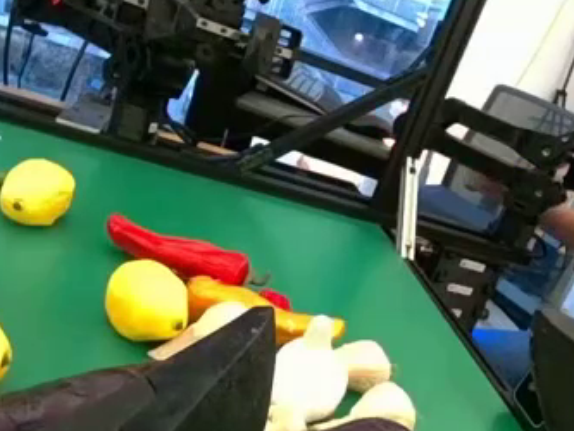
Query: If the yellow lemon located at 40,183 were pushed a little toward the left edge of the frame, would it get farther from the centre?
Result: Yes
Query: Would a gripper nudging the yellow lemon located at 40,183 straight to the image's vertical midline push it left or right?
Result: Right
Query: If someone wants the gripper to back off from the red pepper located at 193,257, which way, left or right, should they move it in the camera's view?
Result: Right
